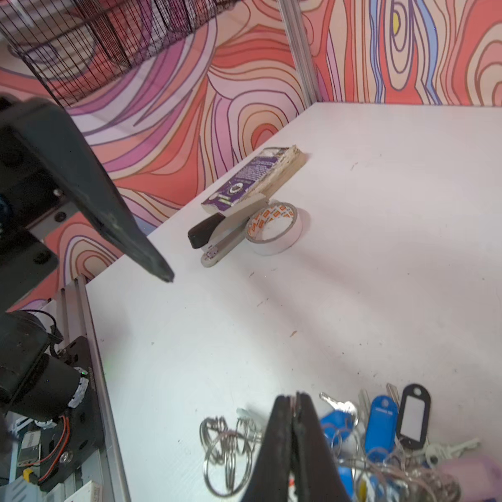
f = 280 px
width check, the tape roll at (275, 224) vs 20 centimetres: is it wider no
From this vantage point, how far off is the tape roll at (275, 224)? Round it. Close to 45 centimetres.
